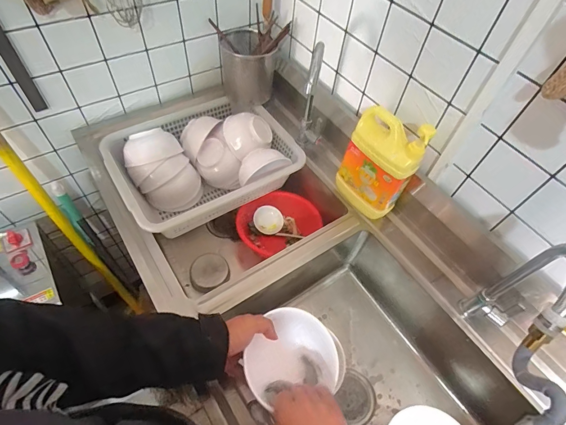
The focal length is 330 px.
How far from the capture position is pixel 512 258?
0.638 m

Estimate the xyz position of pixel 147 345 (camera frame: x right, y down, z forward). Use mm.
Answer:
(-165, 162, 407)

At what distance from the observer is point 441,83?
0.633 meters

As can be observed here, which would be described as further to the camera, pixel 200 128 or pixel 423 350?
pixel 200 128

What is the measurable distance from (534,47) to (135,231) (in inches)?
47.05

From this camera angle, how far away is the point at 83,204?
1086 mm

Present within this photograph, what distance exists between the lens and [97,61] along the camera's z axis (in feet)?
2.639

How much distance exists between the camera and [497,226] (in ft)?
2.138

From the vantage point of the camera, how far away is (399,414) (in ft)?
1.926

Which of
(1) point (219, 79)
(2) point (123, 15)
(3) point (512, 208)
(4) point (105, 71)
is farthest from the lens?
(1) point (219, 79)

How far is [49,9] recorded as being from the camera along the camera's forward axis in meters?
0.653

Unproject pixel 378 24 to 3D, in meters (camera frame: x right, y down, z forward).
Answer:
(0.197, -0.389, 0.690)

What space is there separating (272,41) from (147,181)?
0.519m

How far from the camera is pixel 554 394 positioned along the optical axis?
0.354m

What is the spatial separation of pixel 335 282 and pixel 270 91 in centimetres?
60.3

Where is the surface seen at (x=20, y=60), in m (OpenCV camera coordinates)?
(-0.564, -0.327, 0.717)

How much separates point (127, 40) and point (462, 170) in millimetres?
806

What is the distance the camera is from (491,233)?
0.669 metres

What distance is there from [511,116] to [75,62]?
35.91 inches

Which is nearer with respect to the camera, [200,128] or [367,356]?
[367,356]

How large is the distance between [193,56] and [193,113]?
0.154 m

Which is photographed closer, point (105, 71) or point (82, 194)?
point (105, 71)

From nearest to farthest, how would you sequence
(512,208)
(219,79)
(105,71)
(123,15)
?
(512,208) < (123,15) < (105,71) < (219,79)
